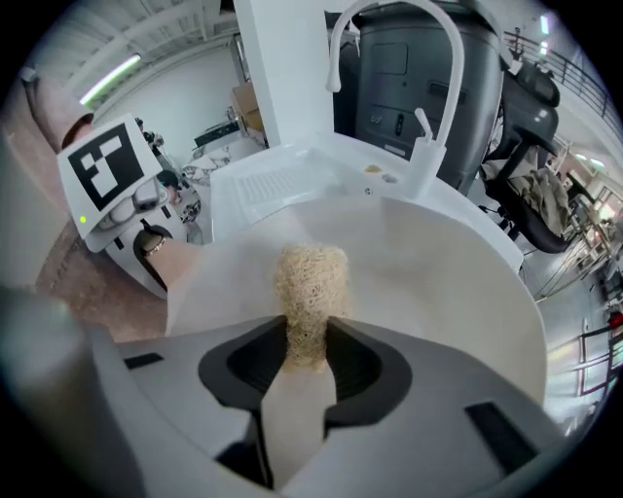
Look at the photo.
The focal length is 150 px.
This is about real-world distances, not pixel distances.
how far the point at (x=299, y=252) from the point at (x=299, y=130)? ~561 millimeters
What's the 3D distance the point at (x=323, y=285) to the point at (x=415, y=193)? ~278 millimeters
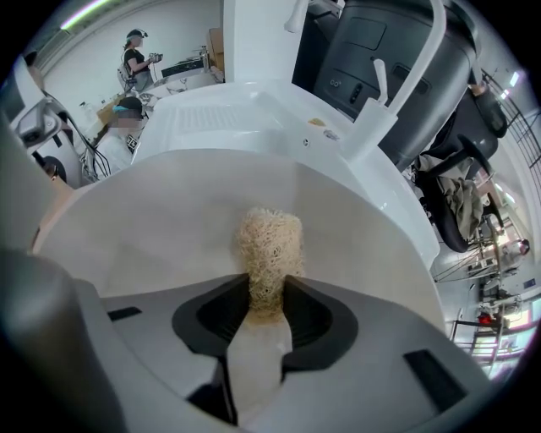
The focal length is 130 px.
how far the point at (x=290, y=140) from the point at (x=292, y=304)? ~356 millimeters
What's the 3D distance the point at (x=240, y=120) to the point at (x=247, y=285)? ~389 millimeters
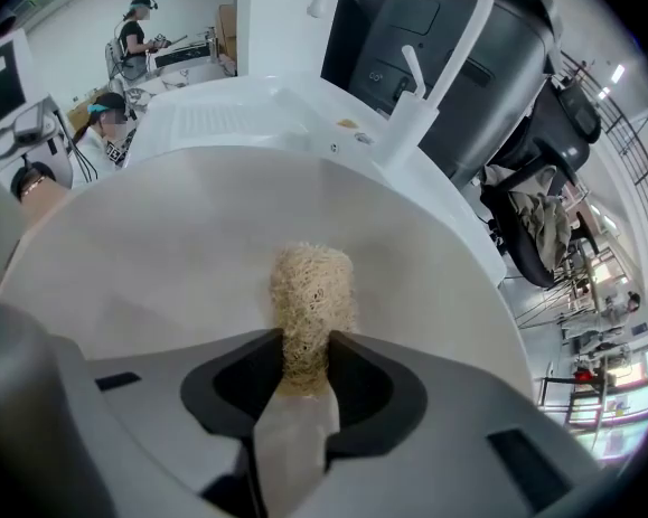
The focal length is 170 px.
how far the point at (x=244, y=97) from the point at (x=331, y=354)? ~570 millimeters
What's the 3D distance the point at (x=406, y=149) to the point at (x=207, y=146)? ~345 millimeters
